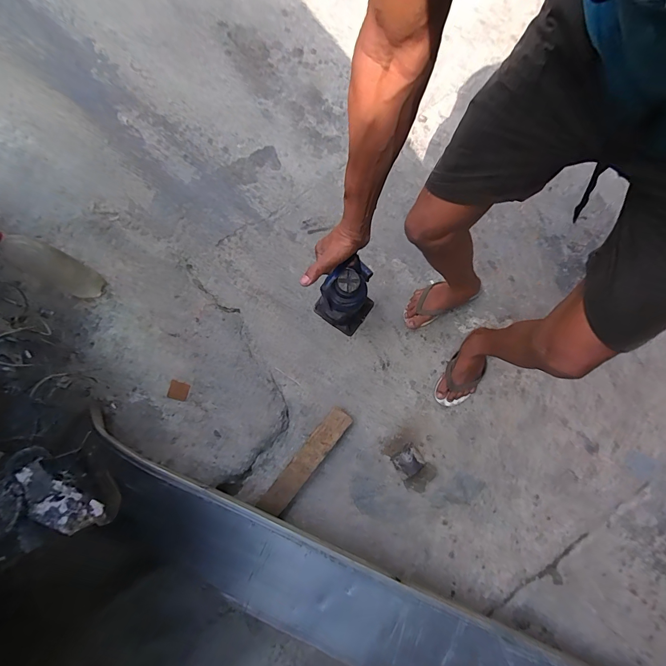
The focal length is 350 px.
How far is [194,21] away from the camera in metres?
1.346

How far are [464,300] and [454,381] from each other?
230 millimetres

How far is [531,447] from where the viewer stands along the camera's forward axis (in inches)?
36.91

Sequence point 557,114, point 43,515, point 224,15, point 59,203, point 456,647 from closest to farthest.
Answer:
point 557,114 → point 43,515 → point 456,647 → point 59,203 → point 224,15

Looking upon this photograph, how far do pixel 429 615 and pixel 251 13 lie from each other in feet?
6.365

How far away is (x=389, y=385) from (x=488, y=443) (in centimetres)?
31.7

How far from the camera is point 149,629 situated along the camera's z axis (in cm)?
87.2

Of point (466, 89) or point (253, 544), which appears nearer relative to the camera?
point (253, 544)

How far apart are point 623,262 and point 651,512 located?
32.18 inches

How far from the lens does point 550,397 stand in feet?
3.184

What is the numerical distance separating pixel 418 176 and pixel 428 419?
76.2 cm

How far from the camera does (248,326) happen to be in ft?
3.451

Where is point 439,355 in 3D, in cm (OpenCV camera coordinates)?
(31.1, 6.9, 100.2)

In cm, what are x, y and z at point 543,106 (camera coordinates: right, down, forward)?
(26.8, -28.4, 44.8)

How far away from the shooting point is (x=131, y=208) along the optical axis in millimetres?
1175

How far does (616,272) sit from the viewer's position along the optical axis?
47.1 centimetres

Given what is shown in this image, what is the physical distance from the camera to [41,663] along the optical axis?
0.738 m

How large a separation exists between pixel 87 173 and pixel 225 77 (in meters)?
0.571

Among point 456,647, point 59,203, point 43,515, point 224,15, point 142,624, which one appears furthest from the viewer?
point 224,15

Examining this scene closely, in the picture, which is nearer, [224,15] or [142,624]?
[142,624]

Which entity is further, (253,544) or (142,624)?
(142,624)

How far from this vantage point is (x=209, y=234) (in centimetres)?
113.9

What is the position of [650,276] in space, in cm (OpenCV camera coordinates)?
(40.9, -7.1, 44.1)
